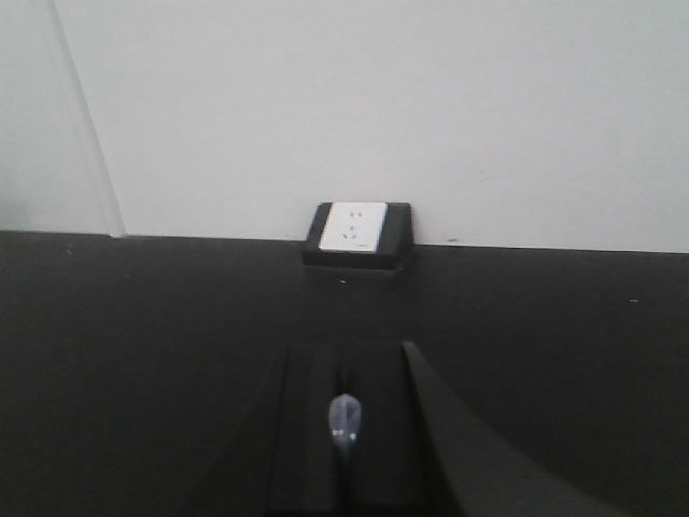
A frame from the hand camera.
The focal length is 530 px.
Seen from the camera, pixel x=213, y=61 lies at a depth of 0.78 meters.
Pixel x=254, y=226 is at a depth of 0.88 meters.
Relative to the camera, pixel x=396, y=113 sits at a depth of 0.71 meters.
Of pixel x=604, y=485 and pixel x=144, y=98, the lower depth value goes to pixel x=604, y=485.
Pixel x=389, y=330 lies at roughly 0.58 meters from the camera.
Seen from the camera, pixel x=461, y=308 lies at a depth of 0.60 meters.
